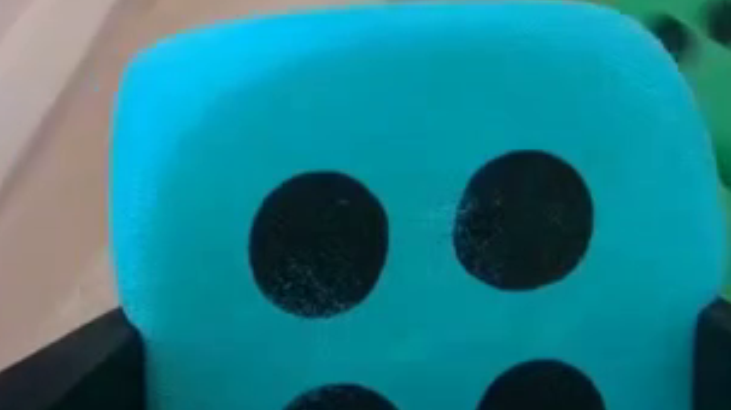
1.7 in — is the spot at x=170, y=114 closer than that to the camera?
no
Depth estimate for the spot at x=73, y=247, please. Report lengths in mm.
316 mm or so.
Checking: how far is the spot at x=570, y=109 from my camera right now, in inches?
3.7 in from the camera.
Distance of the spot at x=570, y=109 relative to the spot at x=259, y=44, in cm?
Best guess: 3.8 cm.
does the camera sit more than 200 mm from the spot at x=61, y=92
yes
